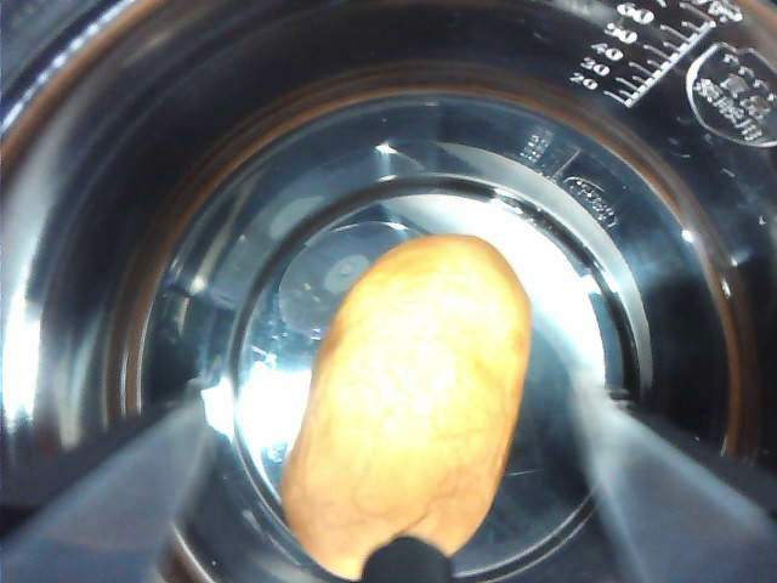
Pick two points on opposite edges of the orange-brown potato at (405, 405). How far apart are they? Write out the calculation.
Physical span ≈ 4.9 cm
Endpoints: (312, 379), (512, 437)
Span in the image = sqrt((512 - 312)^2 + (437 - 379)^2) = 208 px
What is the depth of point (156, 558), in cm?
9.8
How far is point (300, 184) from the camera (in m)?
0.179
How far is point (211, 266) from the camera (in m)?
0.173
